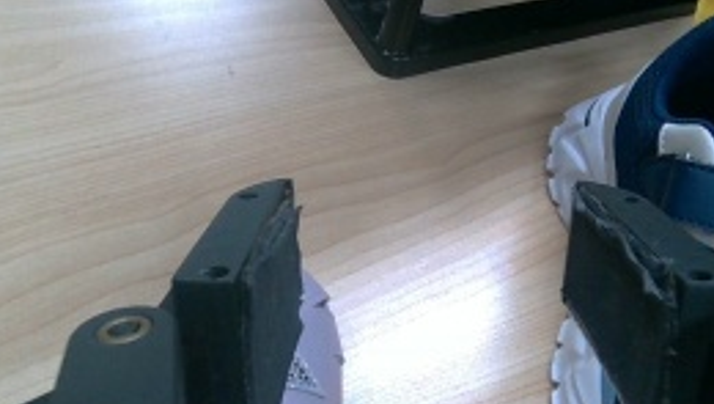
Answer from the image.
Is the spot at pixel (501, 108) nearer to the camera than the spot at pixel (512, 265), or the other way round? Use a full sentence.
Of the spot at pixel (512, 265) and the spot at pixel (501, 108), the one in front from the camera's view is the spot at pixel (512, 265).
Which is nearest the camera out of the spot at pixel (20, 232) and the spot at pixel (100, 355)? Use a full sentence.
Depth-wise, of the spot at pixel (20, 232) and the spot at pixel (100, 355), the nearer is the spot at pixel (100, 355).
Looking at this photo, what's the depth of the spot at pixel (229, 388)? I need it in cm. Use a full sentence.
From the look of it, the spot at pixel (229, 388) is 8.0 cm from the camera.
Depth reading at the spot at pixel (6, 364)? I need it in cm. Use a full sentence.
Along the camera's viewing axis, the spot at pixel (6, 364) is 20.3 cm out.
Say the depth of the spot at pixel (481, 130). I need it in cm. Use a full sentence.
The camera sees the spot at pixel (481, 130) at a depth of 30.8 cm.
